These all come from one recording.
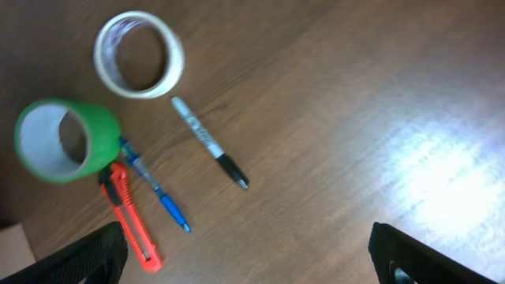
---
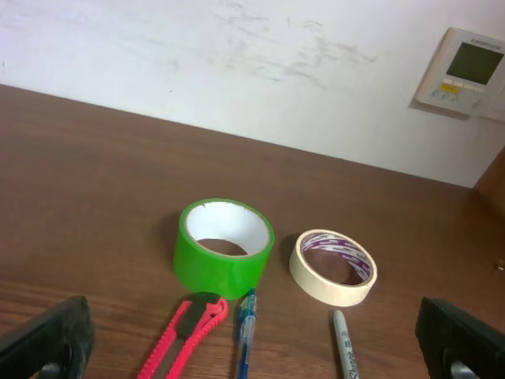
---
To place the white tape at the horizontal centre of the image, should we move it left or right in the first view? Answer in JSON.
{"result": "right"}
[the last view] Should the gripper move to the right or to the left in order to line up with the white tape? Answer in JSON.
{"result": "right"}
